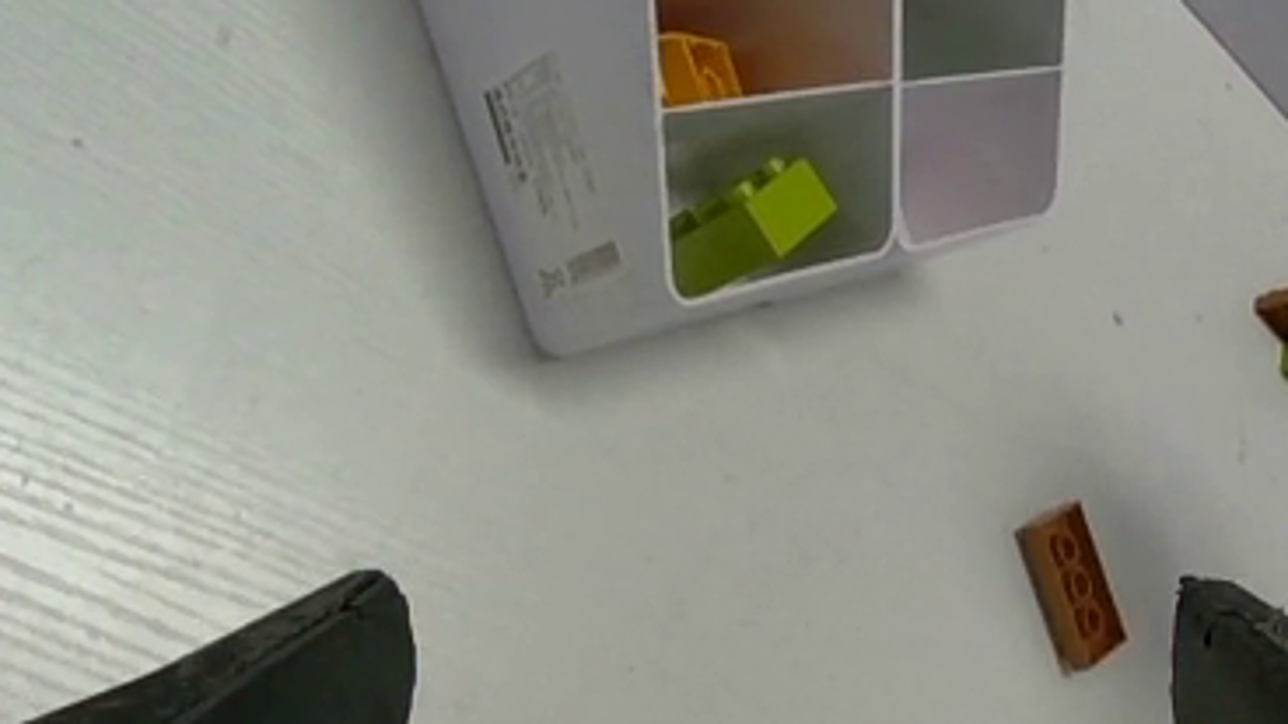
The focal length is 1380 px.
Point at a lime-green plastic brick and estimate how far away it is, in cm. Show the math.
Position in the image: (771, 211)
Edge pixels: (725, 191), (767, 263)
Size in the image = sqrt((767 - 725)^2 + (263 - 191)^2) = 83 px
Real size: about 2.5 cm
Distance from the camera = focal length * real size / size in the image = 1380 * 2.5 / 83 = 41.6 cm
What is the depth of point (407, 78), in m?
0.408
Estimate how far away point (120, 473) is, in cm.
33.3
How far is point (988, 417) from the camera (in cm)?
56.6
